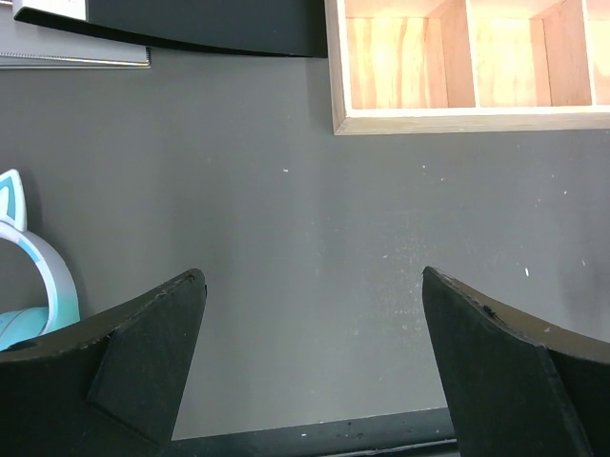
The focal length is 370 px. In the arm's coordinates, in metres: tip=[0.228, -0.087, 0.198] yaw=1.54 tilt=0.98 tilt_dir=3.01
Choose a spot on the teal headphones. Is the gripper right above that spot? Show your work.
Teal headphones: pixel (24, 324)
Spot straight below the gripper: (287, 271)
Gap right in the image ≈ -0.185 m
Gap up in the image ≈ -0.035 m
Image right, in the arm's axes = (cos(yaw), sin(yaw)) = (cos(1.54), sin(1.54)) = (0.031, 1.000)
Image up, in the arm's axes = (-sin(yaw), cos(yaw)) = (-1.000, 0.031)
Move = gap right · image right + gap up · image up = -0.185 · (0.031, 1.000) + (-0.035) · (-1.000, 0.031) = (0.029, -0.186) m
Goal = tip + move = (0.228, -0.087) + (0.029, -0.186) = (0.257, -0.273) m
Distance to move = √(0.029² + (-0.186)²) = 0.188 m
Lined up (within 0.02 m)? 0.188 ≥ 0.02, so no
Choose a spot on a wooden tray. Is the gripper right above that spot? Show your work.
Wooden tray: pixel (420, 66)
Spot straight below the gripper: (287, 271)
Gap right in the image ≈ 0.125 m
Gap up in the image ≈ 0.193 m
Image right, in the arm's axes = (cos(yaw), sin(yaw)) = (cos(1.54), sin(1.54)) = (0.031, 1.000)
Image up, in the arm's axes = (-sin(yaw), cos(yaw)) = (-1.000, 0.031)
Move = gap right · image right + gap up · image up = 0.125 · (0.031, 1.000) + 0.193 · (-1.000, 0.031) = (-0.189, 0.131) m
Goal = tip + move = (0.228, -0.087) + (-0.189, 0.131) = (0.039, 0.044) m
Distance to move = √((-0.189)² + 0.131²) = 0.230 m
Lined up (within 0.02 m)? 0.230 ≥ 0.02, so no
